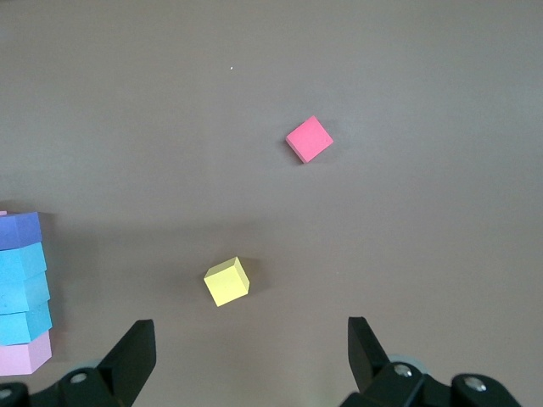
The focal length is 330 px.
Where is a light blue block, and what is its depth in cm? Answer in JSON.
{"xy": [21, 326], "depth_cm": 60.7}
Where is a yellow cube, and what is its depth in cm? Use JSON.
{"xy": [226, 281], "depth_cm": 59.8}
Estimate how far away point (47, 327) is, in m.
0.653
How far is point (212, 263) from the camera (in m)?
0.654
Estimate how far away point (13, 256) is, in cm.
59.0
